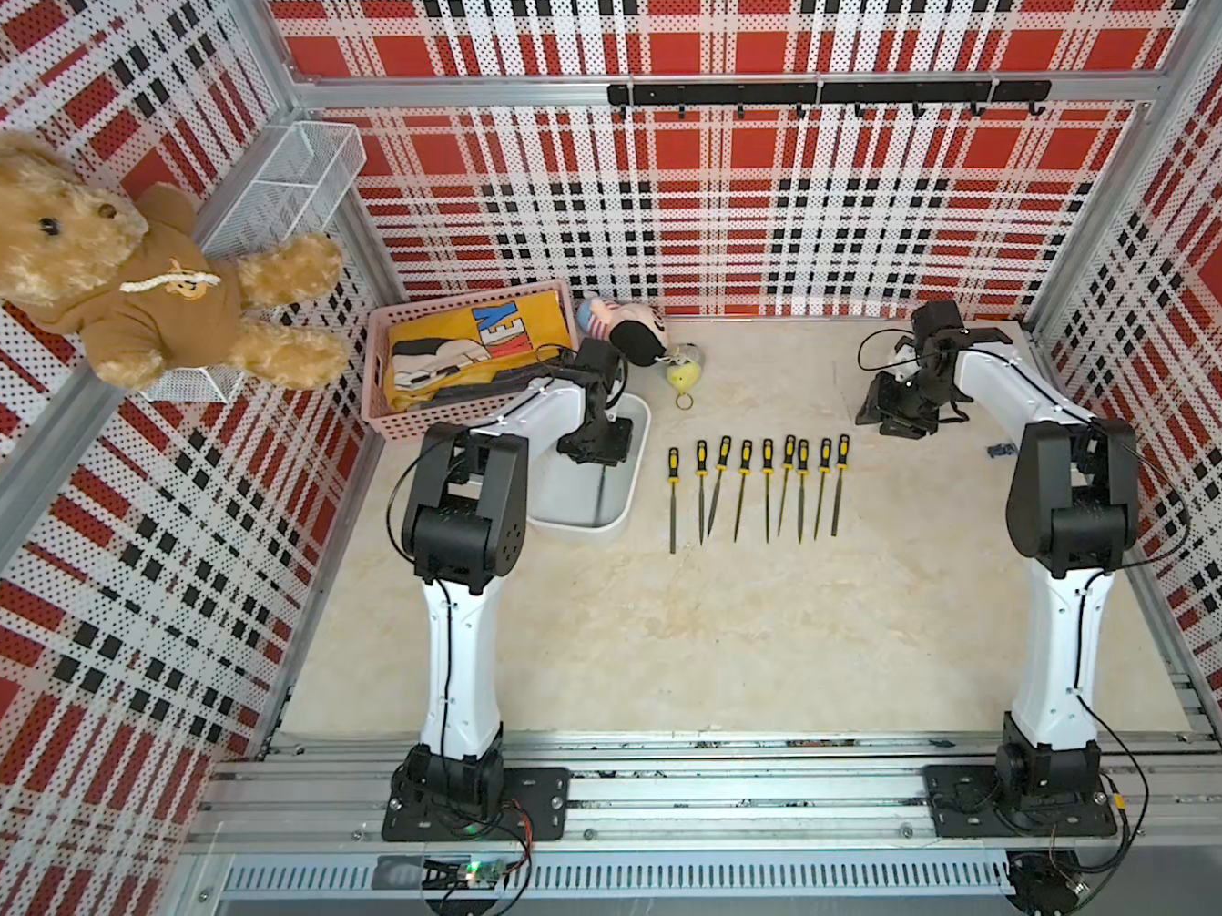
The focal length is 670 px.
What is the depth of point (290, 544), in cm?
93.1
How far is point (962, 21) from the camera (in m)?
0.87
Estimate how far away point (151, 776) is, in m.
0.69
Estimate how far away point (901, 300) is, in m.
1.27
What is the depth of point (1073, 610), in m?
0.61
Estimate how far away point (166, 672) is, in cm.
70.7
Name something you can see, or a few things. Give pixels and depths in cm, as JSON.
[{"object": "green circuit board", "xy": [433, 872], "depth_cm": 73.2}, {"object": "brown teddy bear", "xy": [6, 217], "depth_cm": 48.9}, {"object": "aluminium mounting rail", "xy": [658, 823], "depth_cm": 74.3}, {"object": "yellow round keychain toy", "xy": [684, 378], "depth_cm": 110.7}]
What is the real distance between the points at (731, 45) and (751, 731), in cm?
88.0
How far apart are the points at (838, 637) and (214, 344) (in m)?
0.77
